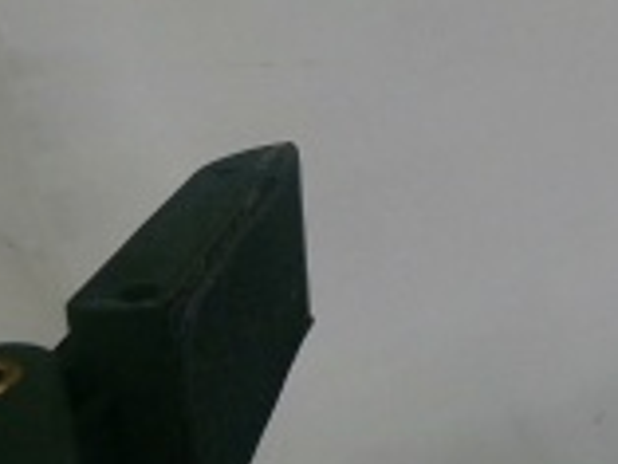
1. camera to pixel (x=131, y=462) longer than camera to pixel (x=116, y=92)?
No
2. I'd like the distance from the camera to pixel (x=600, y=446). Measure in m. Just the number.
0.195
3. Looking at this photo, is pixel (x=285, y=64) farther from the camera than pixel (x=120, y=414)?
Yes
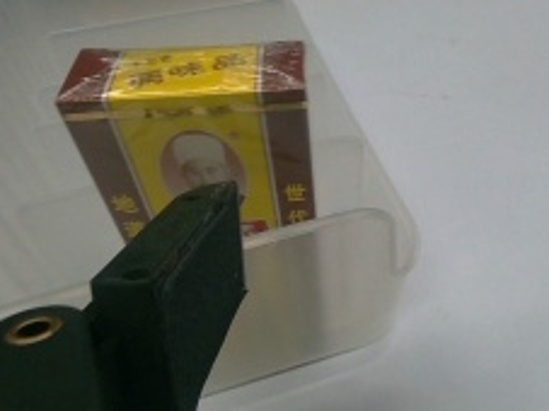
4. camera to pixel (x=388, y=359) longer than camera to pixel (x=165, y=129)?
Yes
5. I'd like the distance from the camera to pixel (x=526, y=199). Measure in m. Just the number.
0.256
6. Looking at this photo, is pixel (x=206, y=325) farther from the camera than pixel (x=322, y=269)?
No
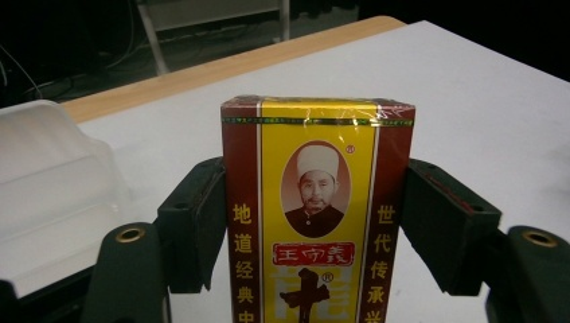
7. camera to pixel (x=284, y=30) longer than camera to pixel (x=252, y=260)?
Yes
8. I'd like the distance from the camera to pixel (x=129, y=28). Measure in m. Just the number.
1.436
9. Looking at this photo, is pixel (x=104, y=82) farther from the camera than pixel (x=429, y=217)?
Yes
